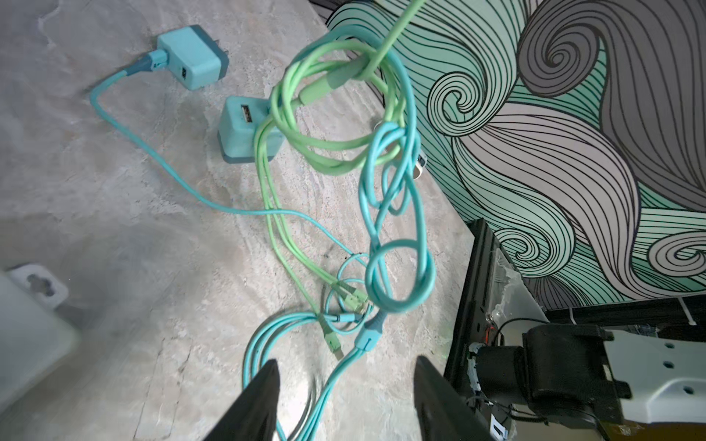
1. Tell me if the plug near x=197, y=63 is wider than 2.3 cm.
yes
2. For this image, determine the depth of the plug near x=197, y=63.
approximately 22.6 cm
